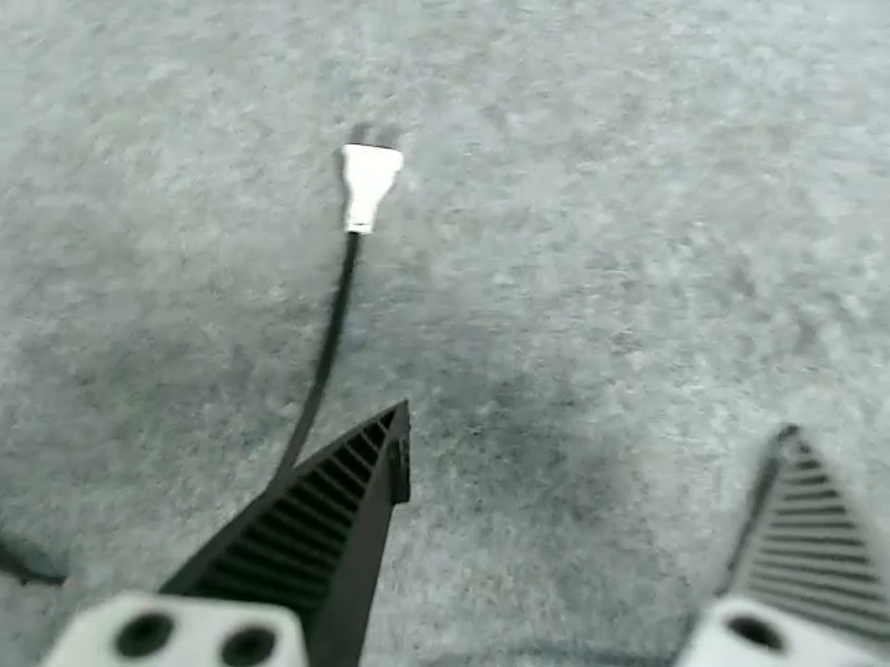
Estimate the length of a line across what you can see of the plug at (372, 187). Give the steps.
Real size ≈ 3.5 cm
Edge pixels: (372, 146), (372, 227)
Apparent size = 227 - 146 = 81 px
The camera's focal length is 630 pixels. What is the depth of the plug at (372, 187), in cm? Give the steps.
Depth = focal length * real size / apparent size = 630 * 3.5 / 81 = 27.2 cm
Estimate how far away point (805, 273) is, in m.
0.259
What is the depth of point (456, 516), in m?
0.242
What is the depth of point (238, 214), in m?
0.286
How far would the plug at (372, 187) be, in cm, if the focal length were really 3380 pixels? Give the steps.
Depth = focal length * real size / apparent size = 3380 * 3.5 / 81 = 146.0 cm
